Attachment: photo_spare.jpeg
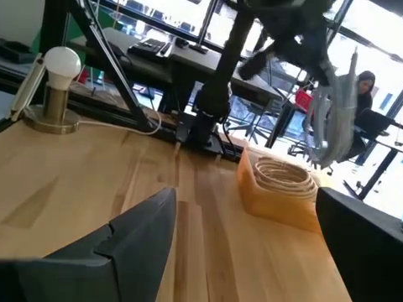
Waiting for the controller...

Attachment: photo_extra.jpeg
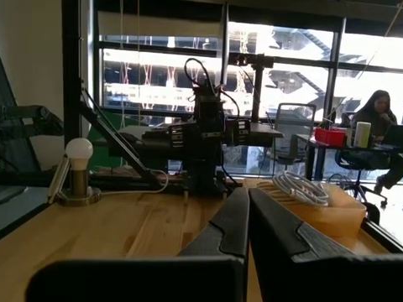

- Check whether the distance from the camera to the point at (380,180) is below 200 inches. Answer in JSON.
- {"value": true}
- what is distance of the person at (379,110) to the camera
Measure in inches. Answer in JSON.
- {"value_in": 102.0}
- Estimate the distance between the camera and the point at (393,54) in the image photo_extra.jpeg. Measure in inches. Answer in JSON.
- {"value_in": 132.9}
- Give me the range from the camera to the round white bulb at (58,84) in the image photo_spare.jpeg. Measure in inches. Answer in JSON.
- {"value_in": 20.9}
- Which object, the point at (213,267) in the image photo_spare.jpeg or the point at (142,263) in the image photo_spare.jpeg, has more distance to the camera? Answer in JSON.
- {"value": "point at (213,267) in the image photo_spare.jpeg"}
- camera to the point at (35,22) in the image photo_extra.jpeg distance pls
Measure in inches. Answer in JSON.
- {"value_in": 119.5}
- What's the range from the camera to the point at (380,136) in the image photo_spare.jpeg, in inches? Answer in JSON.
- {"value_in": 107.9}
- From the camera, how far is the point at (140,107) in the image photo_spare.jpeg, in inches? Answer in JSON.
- {"value_in": 25.8}
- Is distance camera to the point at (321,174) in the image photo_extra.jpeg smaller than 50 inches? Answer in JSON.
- {"value": false}
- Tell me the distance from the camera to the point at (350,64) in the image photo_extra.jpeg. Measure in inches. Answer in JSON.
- {"value_in": 134.5}
